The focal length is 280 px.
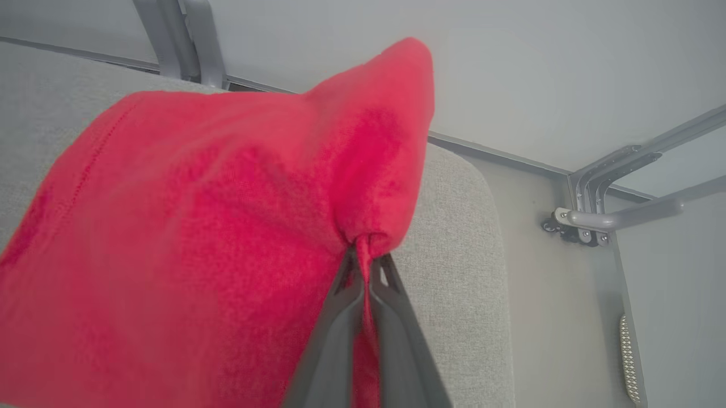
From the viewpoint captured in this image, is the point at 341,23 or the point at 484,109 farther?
the point at 484,109

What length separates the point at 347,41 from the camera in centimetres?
45.5

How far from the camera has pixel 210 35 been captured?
1.516ft

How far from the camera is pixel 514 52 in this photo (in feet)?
1.447

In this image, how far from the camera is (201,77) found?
540 mm

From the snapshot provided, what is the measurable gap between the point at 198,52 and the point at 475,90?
20.15 inches

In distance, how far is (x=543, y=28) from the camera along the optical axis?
0.396 m

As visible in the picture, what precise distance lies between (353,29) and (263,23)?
14.3cm

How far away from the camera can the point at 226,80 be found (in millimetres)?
558

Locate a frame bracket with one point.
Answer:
(589, 221)

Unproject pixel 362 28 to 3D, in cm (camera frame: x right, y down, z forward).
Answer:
(-0.1, -27.3, 43.0)

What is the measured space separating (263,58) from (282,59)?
0.117 ft

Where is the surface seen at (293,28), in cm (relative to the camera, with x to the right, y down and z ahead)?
(-11.0, -28.0, 44.0)

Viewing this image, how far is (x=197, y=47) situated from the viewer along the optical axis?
48.4cm

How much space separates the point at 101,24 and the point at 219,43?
179 millimetres

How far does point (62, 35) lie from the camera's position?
438 mm

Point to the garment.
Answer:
(227,238)
